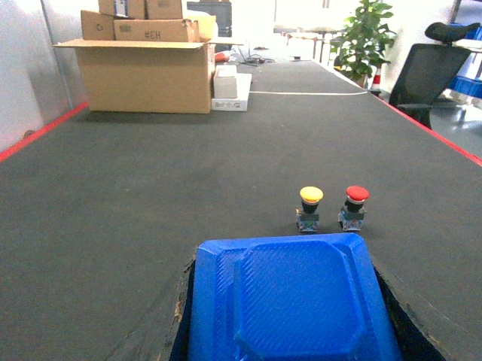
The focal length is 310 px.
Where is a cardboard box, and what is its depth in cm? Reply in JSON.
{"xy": [98, 25], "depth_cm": 103.7}
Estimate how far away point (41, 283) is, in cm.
44.9
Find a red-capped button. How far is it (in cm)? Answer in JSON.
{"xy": [357, 193], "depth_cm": 52.5}
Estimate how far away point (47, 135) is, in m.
0.937
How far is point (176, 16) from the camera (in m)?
1.046
